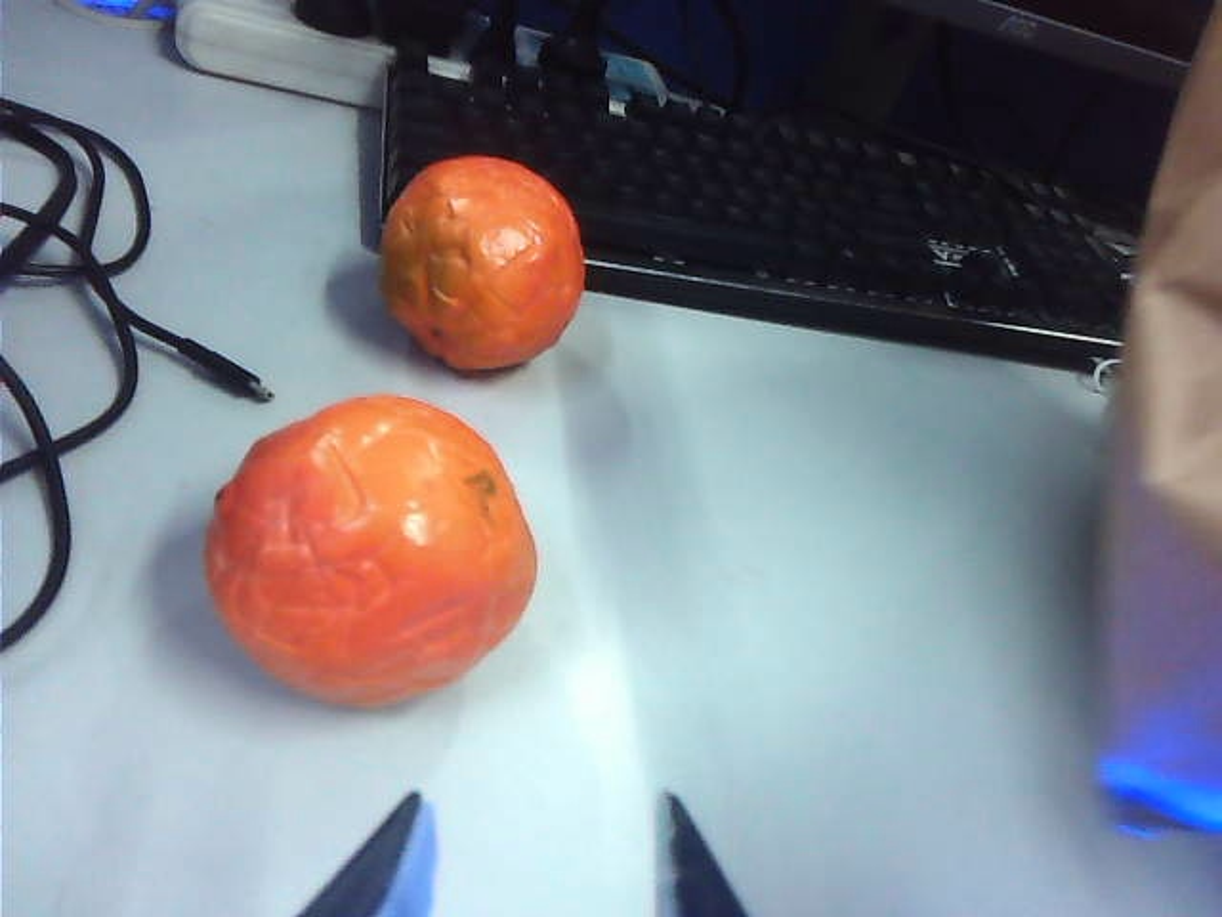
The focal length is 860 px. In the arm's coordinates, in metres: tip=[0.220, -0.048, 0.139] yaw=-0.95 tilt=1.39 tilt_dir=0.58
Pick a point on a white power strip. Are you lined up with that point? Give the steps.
White power strip: at (287, 46)
Going straight down, the gripper lands: below the image
Gap right in the image ≈ -0.154 m
Gap up in the image ≈ 0.412 m
Image right, in the arm's axes = (cos(yaw), sin(yaw)) = (cos(-0.95), sin(-0.95)) = (0.582, -0.813)
Image up, in the arm's axes = (-sin(yaw), cos(yaw)) = (0.813, 0.582)
Move = gap right · image right + gap up · image up = -0.154 · (0.582, -0.813) + 0.412 · (0.813, 0.582) = (0.245, 0.365) m
Target = tip + move = (0.220, -0.048) + (0.245, 0.365) = (0.465, 0.317) m
Length of the move = √(0.245² + 0.365²) = 0.440 m
Lined up (within 0.02 m)? 0.440 ≥ 0.02, so no
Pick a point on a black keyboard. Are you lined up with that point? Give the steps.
Black keyboard: at (802, 190)
Going straight down, the gripper lands: below the image
Gap right in the image ≈ 0.117 m
Gap up in the image ≈ 0.402 m
Image right, in the arm's axes = (cos(yaw), sin(yaw)) = (cos(-0.95), sin(-0.95)) = (0.582, -0.813)
Image up, in the arm's axes = (-sin(yaw), cos(yaw)) = (0.813, 0.582)
Move = gap right · image right + gap up · image up = 0.117 · (0.582, -0.813) + 0.402 · (0.813, 0.582) = (0.395, 0.139) m
Target = tip + move = (0.220, -0.048) + (0.395, 0.139) = (0.615, 0.091) m
Length of the move = √(0.395² + 0.139²) = 0.419 m
Lined up (within 0.02 m)? 0.419 ≥ 0.02, so no
